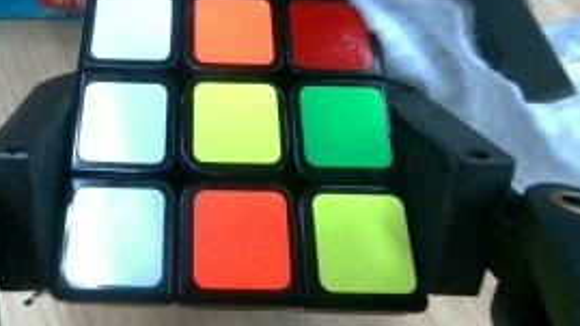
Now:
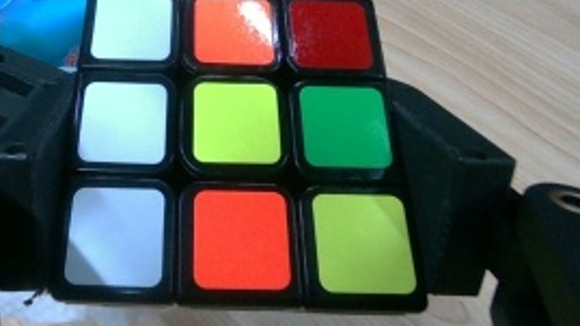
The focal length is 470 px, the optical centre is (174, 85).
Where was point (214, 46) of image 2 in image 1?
moved
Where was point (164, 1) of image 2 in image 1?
moved
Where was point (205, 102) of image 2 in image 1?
moved
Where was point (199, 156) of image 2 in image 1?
moved
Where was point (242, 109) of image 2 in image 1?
moved
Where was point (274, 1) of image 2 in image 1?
on the gripper
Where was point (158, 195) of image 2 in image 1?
moved
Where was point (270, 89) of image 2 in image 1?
moved
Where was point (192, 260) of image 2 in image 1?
moved
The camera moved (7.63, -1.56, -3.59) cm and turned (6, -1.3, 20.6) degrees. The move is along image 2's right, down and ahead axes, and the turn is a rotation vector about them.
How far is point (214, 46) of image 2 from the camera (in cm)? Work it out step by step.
In image 1: it moved, so can't triangulate
Depth ≈ 9.1 cm
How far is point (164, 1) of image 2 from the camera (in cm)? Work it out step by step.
In image 1: it moved, so can't triangulate
Depth ≈ 9.5 cm
